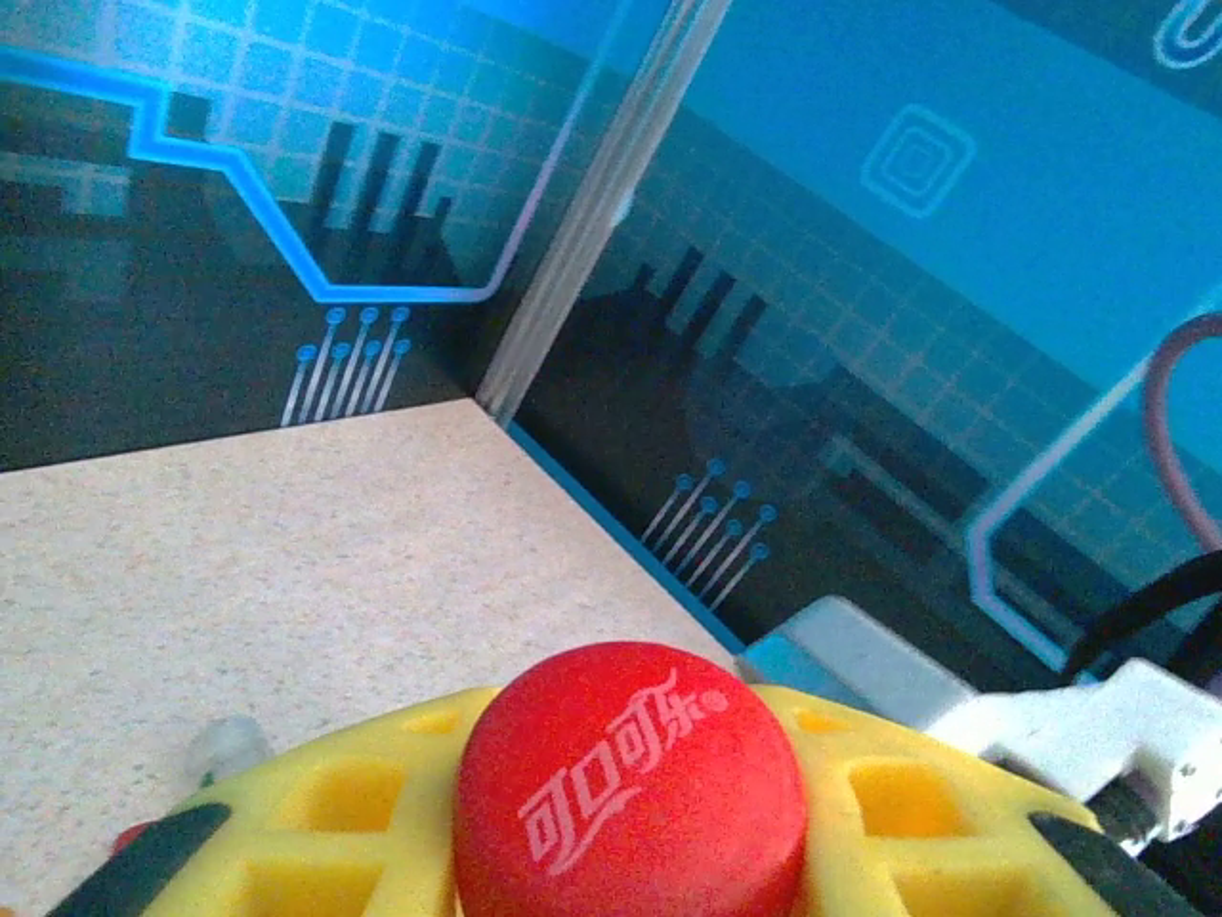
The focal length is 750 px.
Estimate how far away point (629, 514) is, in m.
0.868
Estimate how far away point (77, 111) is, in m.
0.417
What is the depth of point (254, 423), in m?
0.677
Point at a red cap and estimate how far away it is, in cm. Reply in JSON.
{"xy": [631, 782], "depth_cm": 6.2}
